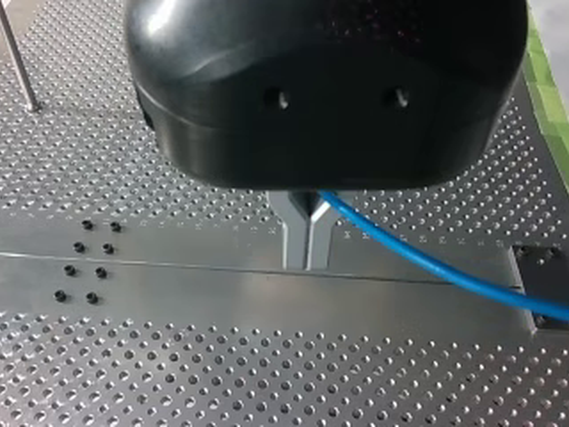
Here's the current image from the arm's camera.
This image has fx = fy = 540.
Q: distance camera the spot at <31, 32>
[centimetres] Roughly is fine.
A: 82 cm
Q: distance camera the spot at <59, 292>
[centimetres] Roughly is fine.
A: 51 cm
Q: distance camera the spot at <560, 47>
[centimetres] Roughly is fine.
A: 85 cm
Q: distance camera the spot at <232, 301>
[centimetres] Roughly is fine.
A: 51 cm
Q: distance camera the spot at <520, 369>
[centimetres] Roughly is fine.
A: 48 cm
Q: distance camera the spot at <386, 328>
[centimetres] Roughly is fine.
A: 50 cm
